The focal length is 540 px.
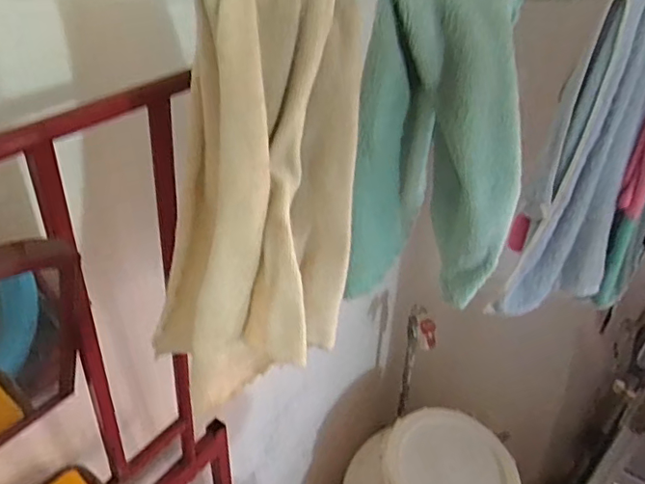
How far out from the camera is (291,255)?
0.32 m

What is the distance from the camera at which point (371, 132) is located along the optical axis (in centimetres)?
37.4

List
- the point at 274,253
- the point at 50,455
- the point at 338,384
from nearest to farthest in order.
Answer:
the point at 274,253, the point at 50,455, the point at 338,384

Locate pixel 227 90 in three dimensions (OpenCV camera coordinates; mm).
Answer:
(-46, -74, 262)

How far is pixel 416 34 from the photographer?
335 millimetres

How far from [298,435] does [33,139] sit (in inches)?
38.48

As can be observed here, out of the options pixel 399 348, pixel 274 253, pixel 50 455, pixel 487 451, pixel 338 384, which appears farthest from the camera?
pixel 399 348

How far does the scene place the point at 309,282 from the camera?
1.189 feet

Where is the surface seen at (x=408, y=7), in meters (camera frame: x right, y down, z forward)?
(0.052, -0.141, 0.321)

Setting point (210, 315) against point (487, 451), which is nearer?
point (210, 315)

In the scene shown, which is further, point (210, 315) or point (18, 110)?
point (18, 110)

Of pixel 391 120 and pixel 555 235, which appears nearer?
pixel 391 120

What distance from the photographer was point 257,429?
962 mm

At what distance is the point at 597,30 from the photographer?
547mm

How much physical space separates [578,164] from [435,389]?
1.01 m

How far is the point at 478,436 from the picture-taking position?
1101 mm

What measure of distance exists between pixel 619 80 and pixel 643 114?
0.09 metres

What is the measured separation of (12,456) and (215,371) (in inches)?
11.83

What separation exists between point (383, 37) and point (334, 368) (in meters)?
0.95

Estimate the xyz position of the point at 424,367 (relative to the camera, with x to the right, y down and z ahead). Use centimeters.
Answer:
(28.2, 34.4, 148.0)

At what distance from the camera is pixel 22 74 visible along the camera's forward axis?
391mm

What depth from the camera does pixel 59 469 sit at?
0.56 metres

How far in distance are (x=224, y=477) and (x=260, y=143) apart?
2.118 ft
